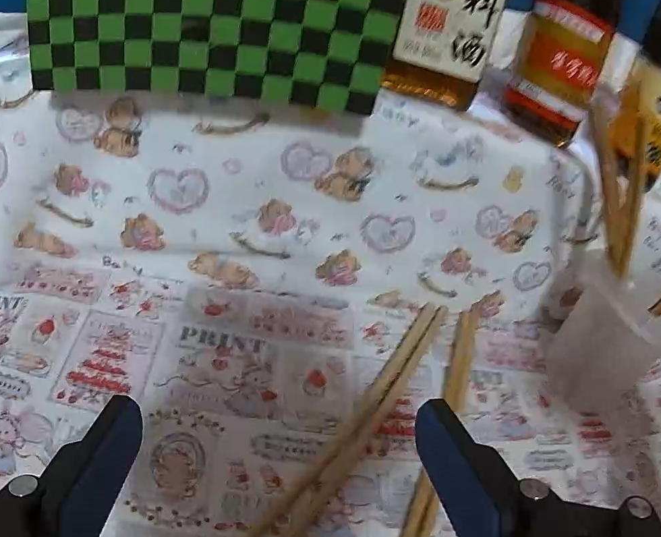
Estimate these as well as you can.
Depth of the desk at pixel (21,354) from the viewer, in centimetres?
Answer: Approx. 19.6 cm
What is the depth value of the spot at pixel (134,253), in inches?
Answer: Approx. 10.1 in
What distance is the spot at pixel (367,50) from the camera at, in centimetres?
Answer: Approx. 16.9 cm
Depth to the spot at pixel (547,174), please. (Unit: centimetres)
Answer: Approx. 24.4 cm
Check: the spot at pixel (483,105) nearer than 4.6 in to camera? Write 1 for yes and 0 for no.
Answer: 0
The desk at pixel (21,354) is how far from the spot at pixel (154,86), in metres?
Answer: Approx. 0.176 m
